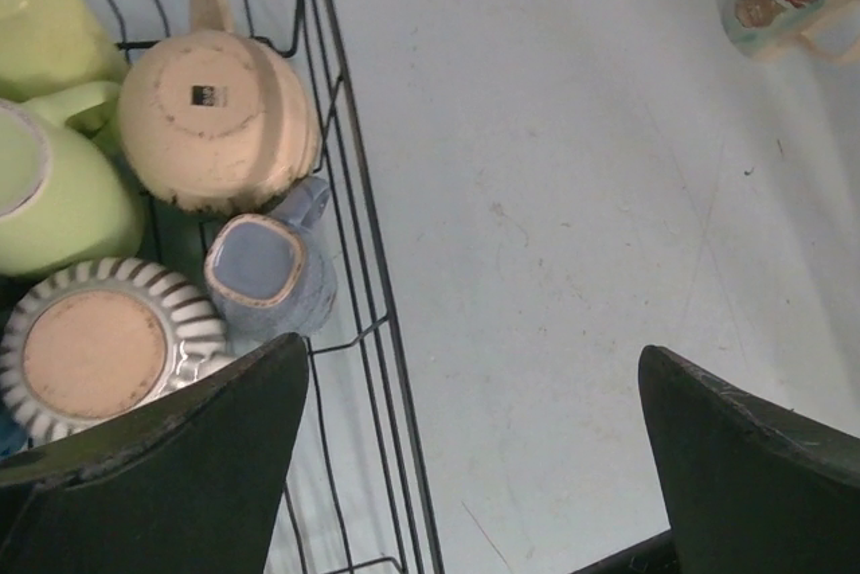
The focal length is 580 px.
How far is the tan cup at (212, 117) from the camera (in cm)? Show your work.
True size ≈ 9.5 cm
Endpoints: (144, 182), (279, 55)
Size in pixels = sqrt((279 - 144)^2 + (182 - 55)^2) = 185 px
Depth = focal length * true size / size in pixels = 580 * 9.5 / 185 = 29.8 cm
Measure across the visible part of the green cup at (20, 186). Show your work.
True size ≈ 8.1 cm
Endpoints: (12, 104), (30, 276)
Size in pixels = sqrt((30 - 12)^2 + (276 - 104)^2) = 173 px
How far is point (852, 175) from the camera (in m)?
0.54
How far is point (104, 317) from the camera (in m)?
0.27
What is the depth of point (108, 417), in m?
0.26
